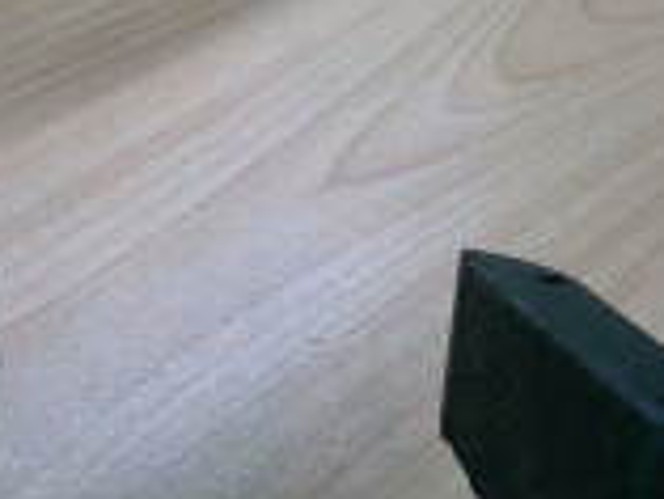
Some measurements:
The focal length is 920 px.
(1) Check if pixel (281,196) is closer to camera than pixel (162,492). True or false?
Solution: false
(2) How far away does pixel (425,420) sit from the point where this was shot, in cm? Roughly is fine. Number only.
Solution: 13
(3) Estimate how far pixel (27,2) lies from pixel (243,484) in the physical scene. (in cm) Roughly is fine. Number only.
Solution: 11
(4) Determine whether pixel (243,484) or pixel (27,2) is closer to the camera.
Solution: pixel (243,484)
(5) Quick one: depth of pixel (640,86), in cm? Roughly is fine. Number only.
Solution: 19
